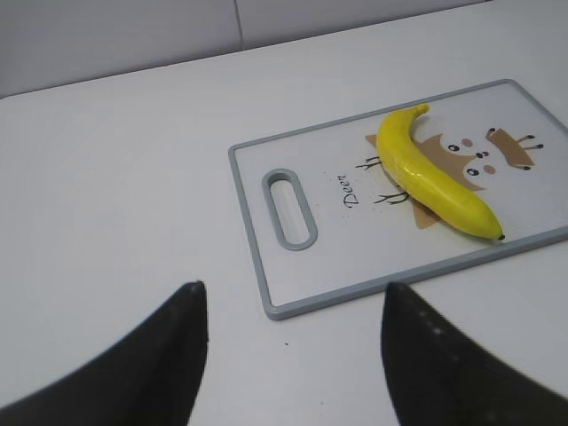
Distance between end-effector fingertips and the banana?
=> 32.1 centimetres
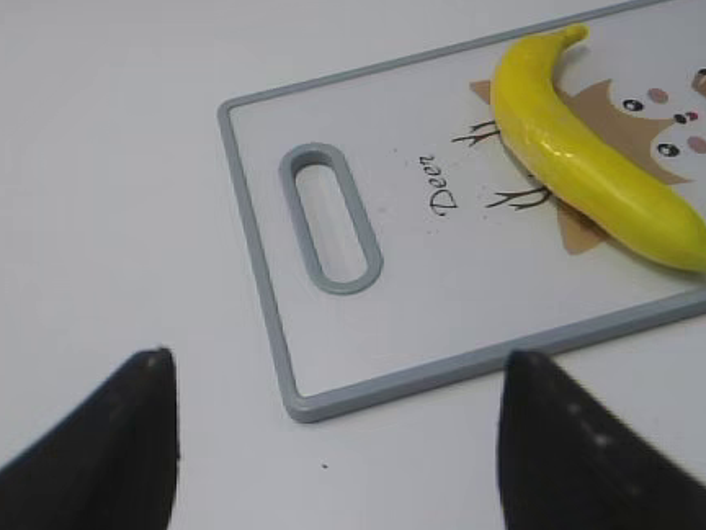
Distance between end-effector fingertips and the banana?
=> 32.5 centimetres
